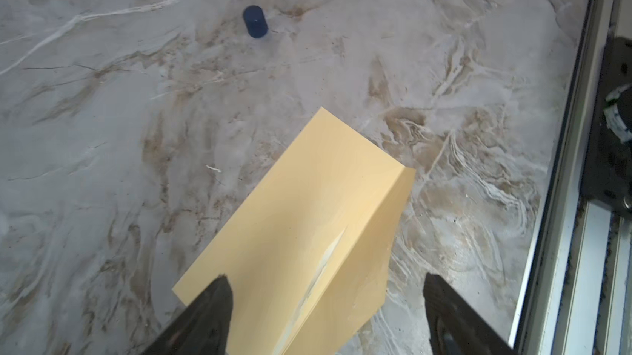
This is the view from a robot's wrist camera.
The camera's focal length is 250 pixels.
What's the horizontal offset of the envelope at (304, 216) from the tool tip in this view?
Answer: 0.021 m left.
Teleop check — nudging the hand 0.2 m forward, would it still be short of the envelope at (304, 216)?
Answer: No.
